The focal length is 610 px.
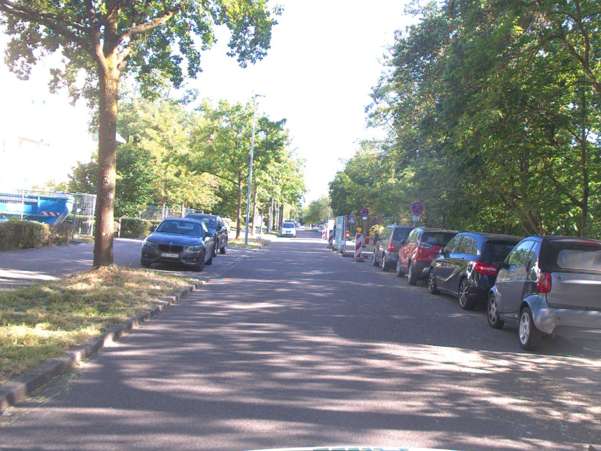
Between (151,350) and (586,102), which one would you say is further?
(586,102)

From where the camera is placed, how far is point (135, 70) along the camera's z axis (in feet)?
44.8

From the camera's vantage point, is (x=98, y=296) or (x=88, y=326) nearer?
(x=88, y=326)

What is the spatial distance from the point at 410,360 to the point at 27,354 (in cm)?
413

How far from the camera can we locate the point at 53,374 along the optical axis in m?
5.91

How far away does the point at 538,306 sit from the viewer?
794 cm

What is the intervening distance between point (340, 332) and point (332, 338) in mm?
444

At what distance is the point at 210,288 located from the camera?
14.2 metres

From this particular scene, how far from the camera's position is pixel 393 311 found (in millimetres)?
10964

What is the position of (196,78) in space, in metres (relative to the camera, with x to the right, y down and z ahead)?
(-2.73, -3.69, 16.10)

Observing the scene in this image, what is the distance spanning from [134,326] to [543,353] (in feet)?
18.4

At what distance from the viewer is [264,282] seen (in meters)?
15.9

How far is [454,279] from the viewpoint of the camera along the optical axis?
13.2 metres

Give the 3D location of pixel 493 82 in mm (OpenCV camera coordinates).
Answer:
(5199, -3661, 16078)

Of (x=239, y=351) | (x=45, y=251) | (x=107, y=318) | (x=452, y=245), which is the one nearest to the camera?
(x=239, y=351)

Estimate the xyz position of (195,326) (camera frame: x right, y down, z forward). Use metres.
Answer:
(-1.54, 1.41, 9.04)

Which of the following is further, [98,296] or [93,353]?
[98,296]

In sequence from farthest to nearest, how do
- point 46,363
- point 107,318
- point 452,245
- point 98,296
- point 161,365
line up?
1. point 452,245
2. point 98,296
3. point 107,318
4. point 161,365
5. point 46,363

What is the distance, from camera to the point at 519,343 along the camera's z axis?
8537 millimetres

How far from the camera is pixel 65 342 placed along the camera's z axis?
693cm

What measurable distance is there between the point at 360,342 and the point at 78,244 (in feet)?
62.0

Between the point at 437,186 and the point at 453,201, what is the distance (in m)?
1.69

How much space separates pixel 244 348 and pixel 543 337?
393 cm
